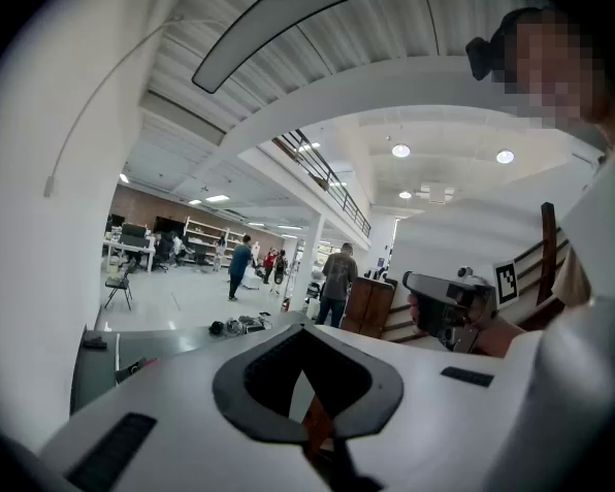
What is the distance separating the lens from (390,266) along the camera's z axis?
1823 mm

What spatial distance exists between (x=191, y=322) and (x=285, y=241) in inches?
214.24

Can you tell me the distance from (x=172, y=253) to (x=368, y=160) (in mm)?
8393

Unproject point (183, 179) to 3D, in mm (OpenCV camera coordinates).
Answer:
(-3421, -1850, 3412)

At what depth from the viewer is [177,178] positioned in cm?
336.8

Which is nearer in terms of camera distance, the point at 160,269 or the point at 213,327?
the point at 213,327

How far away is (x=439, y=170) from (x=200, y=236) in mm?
9836

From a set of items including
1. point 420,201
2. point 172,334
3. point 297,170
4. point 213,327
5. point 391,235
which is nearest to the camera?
point 172,334

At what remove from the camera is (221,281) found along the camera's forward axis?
199.46 inches

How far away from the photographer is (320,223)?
366.1 centimetres

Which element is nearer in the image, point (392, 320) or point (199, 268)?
point (392, 320)

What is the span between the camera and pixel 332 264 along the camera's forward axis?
2.274 meters

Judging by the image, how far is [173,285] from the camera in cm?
329.4

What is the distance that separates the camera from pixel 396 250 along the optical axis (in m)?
1.819

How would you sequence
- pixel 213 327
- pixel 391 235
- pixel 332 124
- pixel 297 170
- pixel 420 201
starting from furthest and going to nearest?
pixel 391 235, pixel 420 201, pixel 332 124, pixel 297 170, pixel 213 327

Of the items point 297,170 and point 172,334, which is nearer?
point 172,334

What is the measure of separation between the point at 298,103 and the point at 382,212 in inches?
307.69

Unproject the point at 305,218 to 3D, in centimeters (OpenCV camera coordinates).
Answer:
(-5.2, -97.9, 540.2)

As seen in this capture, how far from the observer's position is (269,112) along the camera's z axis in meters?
1.156

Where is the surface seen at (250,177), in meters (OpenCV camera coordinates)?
(-1.185, -1.429, 2.981)

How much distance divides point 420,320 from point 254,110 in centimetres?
195.3

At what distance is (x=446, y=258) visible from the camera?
52.73 inches

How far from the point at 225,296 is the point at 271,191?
3.058 meters
